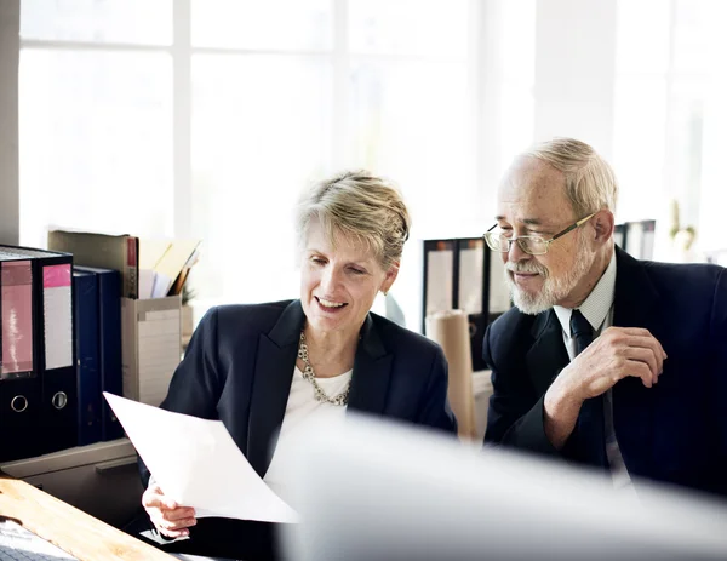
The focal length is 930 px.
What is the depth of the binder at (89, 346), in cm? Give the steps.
Endpoints: (85, 270), (90, 443)
True size: about 37.3 cm
Apparent size = sqrt((90 - 85)^2 + (443 - 270)^2) = 173 px
Depth = focal length * true size / apparent size = 930 * 37.3 / 173 = 200.5 cm
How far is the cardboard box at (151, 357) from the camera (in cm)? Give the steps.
Endpoints: (152, 299), (153, 405)
True size: about 23.6 cm
Apparent size = sqrt((153 - 152)^2 + (405 - 299)^2) = 106 px
Depth = focal length * true size / apparent size = 930 * 23.6 / 106 = 207.1 cm
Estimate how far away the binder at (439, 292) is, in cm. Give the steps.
Endpoints: (427, 240), (424, 333)
True size: about 26.0 cm
Apparent size = sqrt((427 - 424)^2 + (333 - 240)^2) = 93 px
Depth = focal length * true size / apparent size = 930 * 26.0 / 93 = 260.0 cm
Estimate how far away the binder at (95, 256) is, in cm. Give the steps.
Endpoints: (47, 246), (139, 246)
True size: about 20.5 cm
Apparent size = 139 - 47 = 92 px
Depth = focal length * true size / apparent size = 930 * 20.5 / 92 = 207.2 cm
